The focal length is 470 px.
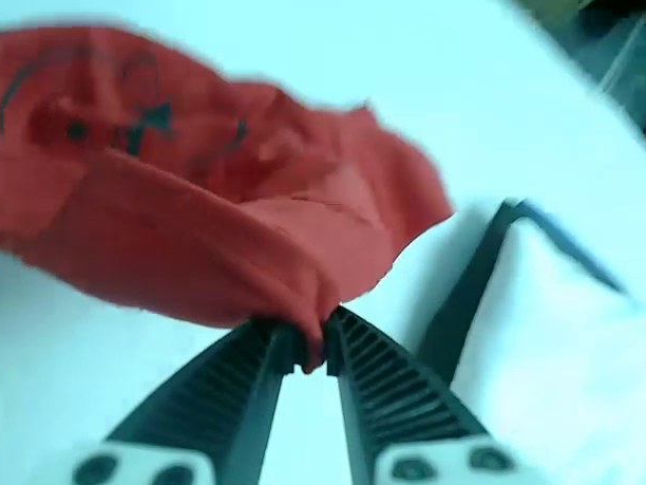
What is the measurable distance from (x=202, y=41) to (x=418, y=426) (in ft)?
0.933

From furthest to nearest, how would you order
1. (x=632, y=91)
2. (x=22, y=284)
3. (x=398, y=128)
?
(x=632, y=91)
(x=398, y=128)
(x=22, y=284)

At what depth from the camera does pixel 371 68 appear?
1.087 ft

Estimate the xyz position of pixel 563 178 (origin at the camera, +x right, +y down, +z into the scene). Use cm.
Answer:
(18.3, -4.9, 36.0)

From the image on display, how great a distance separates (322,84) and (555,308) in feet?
0.666

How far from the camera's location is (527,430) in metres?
0.253

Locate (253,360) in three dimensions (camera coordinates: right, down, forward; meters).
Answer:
(-0.016, 0.027, 0.109)

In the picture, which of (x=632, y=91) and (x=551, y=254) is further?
(x=632, y=91)

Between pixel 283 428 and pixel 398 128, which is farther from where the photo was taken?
pixel 398 128

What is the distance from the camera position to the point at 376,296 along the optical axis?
305 millimetres

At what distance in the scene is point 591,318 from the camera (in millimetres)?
286

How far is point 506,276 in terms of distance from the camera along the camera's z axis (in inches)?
10.93

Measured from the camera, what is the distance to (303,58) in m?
0.319

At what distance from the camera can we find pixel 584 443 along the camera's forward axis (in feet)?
0.860

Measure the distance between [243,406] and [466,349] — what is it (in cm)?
20.3

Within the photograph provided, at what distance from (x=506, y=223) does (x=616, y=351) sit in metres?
0.102

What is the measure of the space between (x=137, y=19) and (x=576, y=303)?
0.316m

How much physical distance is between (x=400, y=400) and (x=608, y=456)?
24.3cm

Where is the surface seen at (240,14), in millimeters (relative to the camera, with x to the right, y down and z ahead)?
(-53, -147, 312)

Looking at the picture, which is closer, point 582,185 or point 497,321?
point 497,321

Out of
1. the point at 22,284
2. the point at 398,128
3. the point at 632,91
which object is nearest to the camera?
the point at 22,284

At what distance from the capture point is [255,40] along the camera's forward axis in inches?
12.29

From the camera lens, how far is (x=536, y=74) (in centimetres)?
36.8
